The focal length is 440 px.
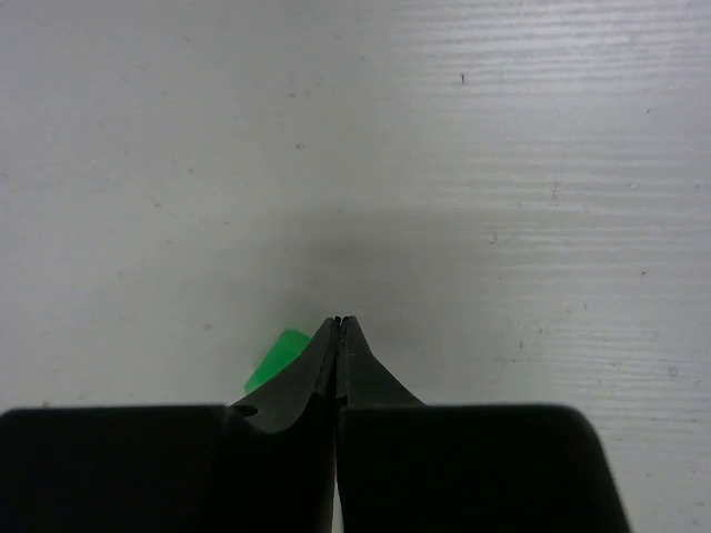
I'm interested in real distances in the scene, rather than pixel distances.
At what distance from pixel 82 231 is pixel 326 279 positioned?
0.362ft

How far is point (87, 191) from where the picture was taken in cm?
18.3

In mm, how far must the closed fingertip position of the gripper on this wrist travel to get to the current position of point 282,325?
39

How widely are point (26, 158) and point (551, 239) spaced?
21.4cm

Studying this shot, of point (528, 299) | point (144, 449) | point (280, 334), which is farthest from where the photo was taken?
point (280, 334)

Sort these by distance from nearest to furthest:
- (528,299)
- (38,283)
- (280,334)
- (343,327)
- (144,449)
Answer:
1. (144,449)
2. (343,327)
3. (528,299)
4. (280,334)
5. (38,283)

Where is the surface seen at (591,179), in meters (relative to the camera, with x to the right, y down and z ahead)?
(0.076, -0.029, 0.141)

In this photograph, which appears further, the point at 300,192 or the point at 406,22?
the point at 300,192

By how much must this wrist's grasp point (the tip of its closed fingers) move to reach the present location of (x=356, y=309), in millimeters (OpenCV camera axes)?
(5, -4, 21)

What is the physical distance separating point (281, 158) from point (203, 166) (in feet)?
0.11

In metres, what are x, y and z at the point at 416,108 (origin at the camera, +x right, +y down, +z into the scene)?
(0.020, -0.054, 0.148)

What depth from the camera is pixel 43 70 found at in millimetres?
174

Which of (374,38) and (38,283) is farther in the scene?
(38,283)

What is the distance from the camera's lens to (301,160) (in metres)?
0.16

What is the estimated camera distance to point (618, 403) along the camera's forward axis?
0.16 metres

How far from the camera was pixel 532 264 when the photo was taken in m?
0.15

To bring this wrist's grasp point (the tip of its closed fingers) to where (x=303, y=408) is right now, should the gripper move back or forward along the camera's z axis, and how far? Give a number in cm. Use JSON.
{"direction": "back", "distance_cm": 7.4}

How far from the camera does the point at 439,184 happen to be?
15.2 centimetres

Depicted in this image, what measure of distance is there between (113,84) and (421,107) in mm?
119

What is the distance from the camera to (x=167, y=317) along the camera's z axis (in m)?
0.19

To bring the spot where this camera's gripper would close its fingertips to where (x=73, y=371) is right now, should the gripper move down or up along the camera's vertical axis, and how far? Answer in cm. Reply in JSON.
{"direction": "down", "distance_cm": 3.0}

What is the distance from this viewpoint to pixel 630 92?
0.13 meters

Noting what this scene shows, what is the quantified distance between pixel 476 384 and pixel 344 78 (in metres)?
0.12

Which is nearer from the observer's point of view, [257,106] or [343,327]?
[343,327]

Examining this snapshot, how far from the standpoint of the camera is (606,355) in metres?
0.15

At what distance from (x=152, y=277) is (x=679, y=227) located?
197 mm

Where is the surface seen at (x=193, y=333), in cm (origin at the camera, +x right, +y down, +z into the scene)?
(-7.1, 2.8, 18.8)
